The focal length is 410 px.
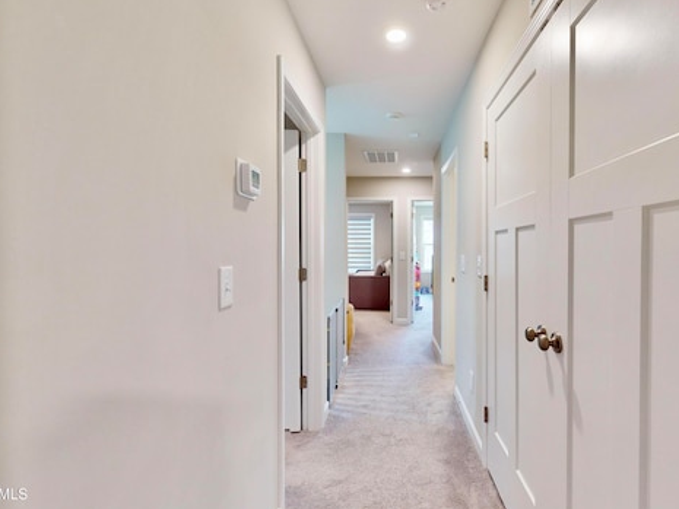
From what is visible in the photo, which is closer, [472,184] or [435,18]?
[435,18]

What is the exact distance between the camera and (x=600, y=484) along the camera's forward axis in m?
0.95

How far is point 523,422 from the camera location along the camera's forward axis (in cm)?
155

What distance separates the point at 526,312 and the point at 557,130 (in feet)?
2.26

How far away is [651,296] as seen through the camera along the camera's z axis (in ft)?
2.50

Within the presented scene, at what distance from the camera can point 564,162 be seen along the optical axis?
1.15 metres

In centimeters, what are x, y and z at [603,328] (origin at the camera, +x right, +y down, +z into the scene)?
(65, 18, 95)

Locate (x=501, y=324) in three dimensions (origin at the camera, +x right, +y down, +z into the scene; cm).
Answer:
(77, 33, 188)

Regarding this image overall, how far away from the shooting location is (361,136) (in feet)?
13.3

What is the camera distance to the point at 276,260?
1.77m

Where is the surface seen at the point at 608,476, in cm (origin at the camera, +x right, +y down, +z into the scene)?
(64, 53, 91)

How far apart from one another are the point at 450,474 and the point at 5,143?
2.26 m

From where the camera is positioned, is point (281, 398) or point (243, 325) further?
point (281, 398)

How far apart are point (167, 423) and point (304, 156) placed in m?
1.94

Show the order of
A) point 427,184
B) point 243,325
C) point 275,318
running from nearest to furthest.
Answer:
point 243,325 → point 275,318 → point 427,184

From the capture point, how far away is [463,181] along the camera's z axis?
111 inches

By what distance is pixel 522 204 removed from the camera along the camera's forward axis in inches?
60.8

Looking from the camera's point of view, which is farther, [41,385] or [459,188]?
[459,188]

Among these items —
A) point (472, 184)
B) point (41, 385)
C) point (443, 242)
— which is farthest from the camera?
point (443, 242)

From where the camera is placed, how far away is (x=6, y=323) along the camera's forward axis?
573 mm

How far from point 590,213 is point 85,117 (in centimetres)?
109

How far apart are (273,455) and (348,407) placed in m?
1.42

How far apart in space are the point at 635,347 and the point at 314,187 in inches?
83.6
